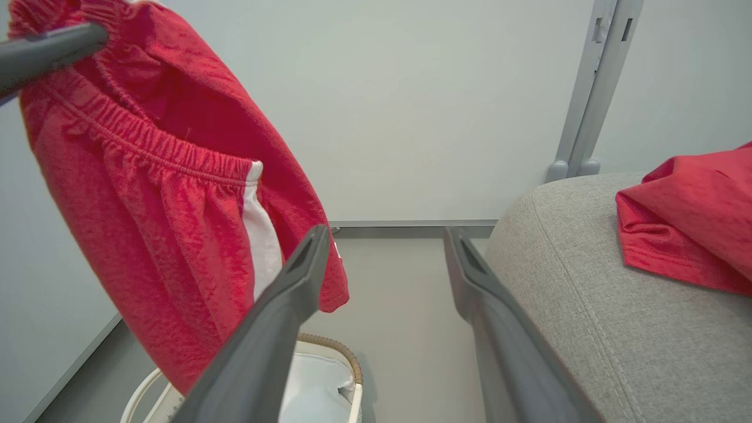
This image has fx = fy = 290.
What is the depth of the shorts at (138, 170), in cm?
14.9
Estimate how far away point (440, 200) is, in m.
0.702
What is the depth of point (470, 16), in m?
0.482
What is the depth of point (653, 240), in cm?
22.6
